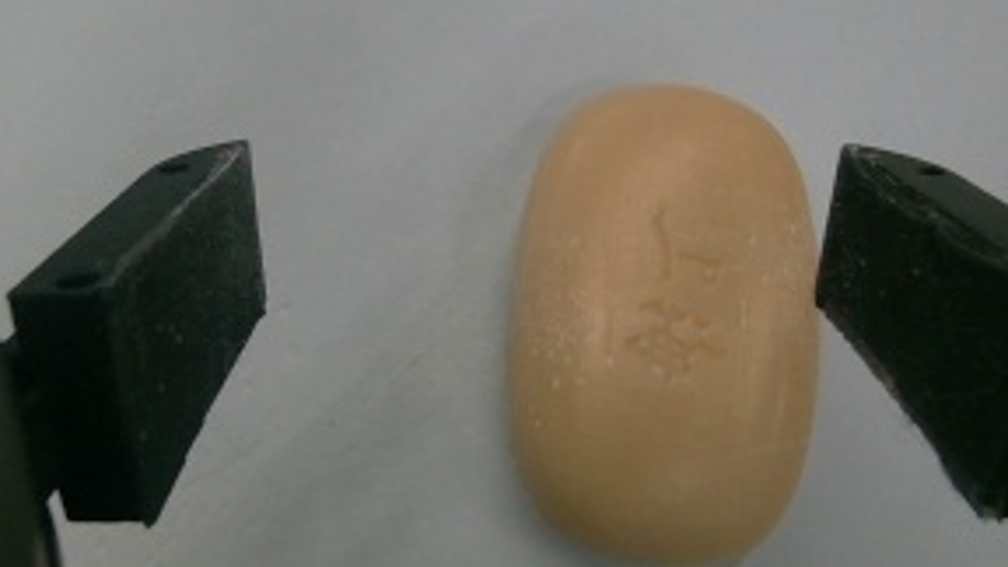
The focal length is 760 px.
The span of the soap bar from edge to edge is 2.2 inches.
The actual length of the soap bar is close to 3.5 inches.
